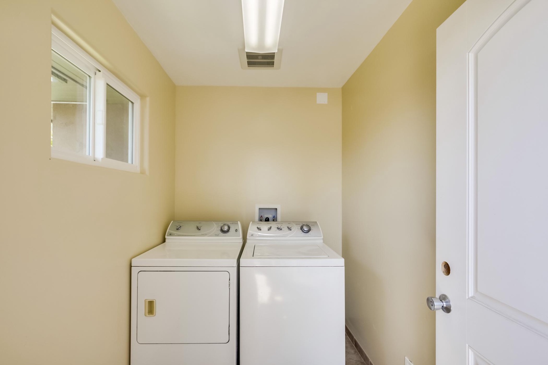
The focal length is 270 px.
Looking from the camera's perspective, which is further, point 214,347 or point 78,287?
point 214,347

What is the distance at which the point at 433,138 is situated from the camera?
4.24 feet

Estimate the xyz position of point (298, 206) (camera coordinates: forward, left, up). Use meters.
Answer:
(2.79, -0.26, -0.25)

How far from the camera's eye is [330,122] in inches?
112

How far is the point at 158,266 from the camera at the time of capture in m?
1.68

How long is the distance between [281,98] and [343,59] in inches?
31.3

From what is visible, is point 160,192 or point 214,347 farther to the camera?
point 160,192

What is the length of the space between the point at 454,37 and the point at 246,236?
229cm

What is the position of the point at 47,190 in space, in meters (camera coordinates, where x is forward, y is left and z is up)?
(1.04, 0.89, -0.03)

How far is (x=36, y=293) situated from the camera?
100 centimetres

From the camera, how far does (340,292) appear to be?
1.68m

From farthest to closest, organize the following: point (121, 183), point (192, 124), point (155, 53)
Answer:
1. point (192, 124)
2. point (155, 53)
3. point (121, 183)

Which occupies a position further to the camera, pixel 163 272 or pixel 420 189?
pixel 163 272

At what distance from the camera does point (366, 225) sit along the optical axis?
84.5 inches

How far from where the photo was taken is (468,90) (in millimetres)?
836

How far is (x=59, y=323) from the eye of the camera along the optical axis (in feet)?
3.67

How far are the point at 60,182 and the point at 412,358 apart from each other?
6.37ft

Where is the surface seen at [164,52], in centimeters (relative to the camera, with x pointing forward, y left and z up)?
(208, 86, 102)

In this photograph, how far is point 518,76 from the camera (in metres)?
0.67

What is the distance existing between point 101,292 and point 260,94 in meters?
2.19

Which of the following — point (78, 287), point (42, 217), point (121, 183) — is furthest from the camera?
point (121, 183)

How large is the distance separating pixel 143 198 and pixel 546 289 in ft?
6.75

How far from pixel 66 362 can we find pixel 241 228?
1.49 metres
